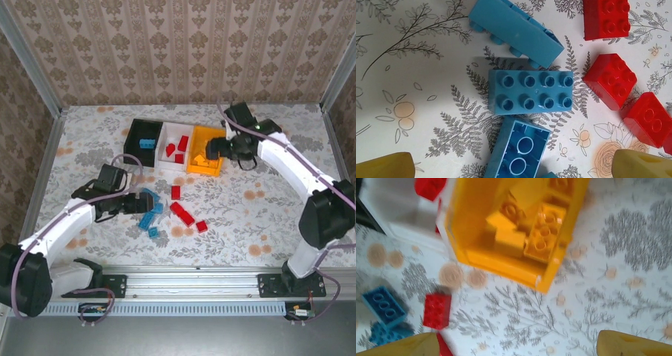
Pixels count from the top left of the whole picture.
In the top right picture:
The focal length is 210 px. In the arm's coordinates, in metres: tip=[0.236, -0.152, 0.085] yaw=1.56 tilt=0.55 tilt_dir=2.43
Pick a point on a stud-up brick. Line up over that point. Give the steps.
Stud-up brick: at (531, 92)
Going straight down, the gripper lands at: (478, 124)
Gap right in the image: about 0.036 m
Gap up in the image: about 0.024 m
Image right, in the arm's axes = (cos(yaw), sin(yaw)) = (cos(1.56), sin(1.56)) = (0.011, 1.000)
Image up, in the arm's axes = (-sin(yaw), cos(yaw)) = (-1.000, 0.011)
Move = gap right * image right + gap up * image up = 0.036 * (0.011, 1.000) + 0.024 * (-1.000, 0.011) = (-0.024, 0.036) m
Goal = tip + move = (0.236, -0.152) + (-0.024, 0.036) = (0.212, -0.116) m
Length of the move = sqrt((-0.024)^2 + 0.036^2) = 0.043 m
Lined up before moving (within 0.02 m)? 0.043 >= 0.02, so no
